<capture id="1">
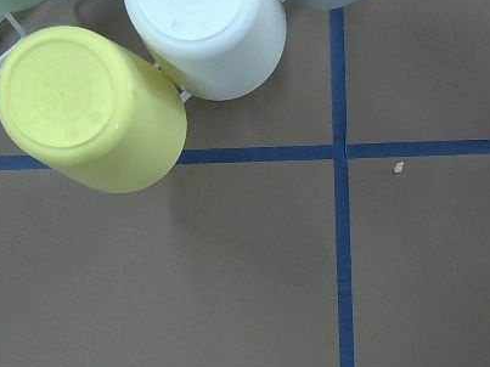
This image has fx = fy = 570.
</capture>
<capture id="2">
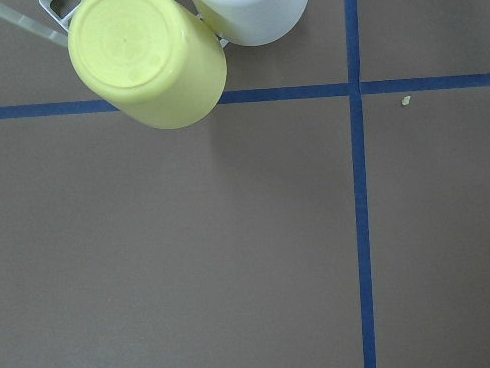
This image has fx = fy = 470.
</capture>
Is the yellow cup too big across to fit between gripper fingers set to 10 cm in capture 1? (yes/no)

no

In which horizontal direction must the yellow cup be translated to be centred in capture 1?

right

